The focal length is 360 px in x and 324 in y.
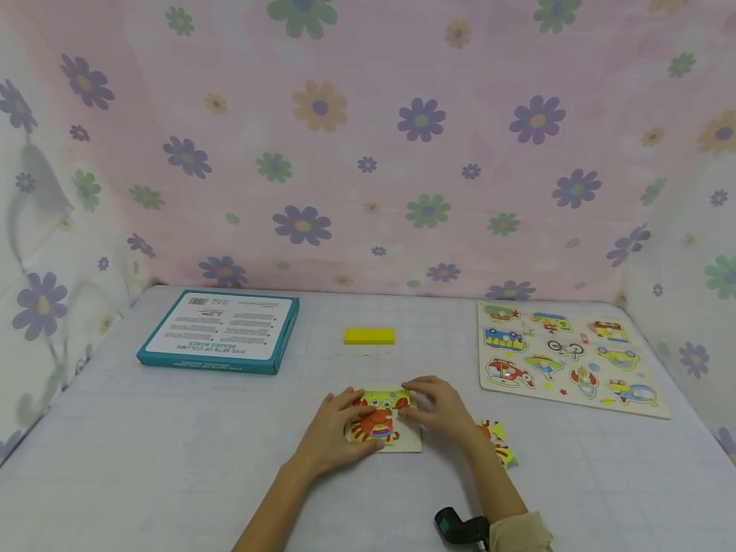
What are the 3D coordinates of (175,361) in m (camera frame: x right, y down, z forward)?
(-0.308, 0.151, 0.592)

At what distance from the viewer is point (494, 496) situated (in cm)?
40.2

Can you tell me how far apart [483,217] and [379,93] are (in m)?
0.266

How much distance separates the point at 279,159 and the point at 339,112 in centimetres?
11.4

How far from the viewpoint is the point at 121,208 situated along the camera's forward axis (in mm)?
633

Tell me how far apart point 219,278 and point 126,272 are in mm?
159

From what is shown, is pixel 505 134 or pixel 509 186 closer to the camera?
pixel 505 134

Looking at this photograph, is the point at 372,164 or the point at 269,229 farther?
the point at 269,229

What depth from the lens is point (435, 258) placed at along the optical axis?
2.179 ft

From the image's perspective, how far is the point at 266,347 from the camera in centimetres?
60.6

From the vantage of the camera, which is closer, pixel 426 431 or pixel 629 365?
pixel 426 431

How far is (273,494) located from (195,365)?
10.48 inches

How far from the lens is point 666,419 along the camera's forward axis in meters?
0.544

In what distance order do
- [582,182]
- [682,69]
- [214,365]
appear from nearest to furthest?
[682,69] → [582,182] → [214,365]

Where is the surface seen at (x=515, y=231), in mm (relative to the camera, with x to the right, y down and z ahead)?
(254, -85, 609)

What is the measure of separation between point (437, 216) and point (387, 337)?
0.828 ft

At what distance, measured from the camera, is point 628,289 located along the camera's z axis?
2.314ft

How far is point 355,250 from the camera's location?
26.02 inches

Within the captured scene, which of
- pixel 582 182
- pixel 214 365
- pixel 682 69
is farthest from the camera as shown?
pixel 214 365

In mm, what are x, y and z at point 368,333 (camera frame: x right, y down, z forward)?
(2, 114, 649)

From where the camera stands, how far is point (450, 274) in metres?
0.692

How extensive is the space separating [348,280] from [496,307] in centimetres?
30.8

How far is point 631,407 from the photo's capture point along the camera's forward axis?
557 mm
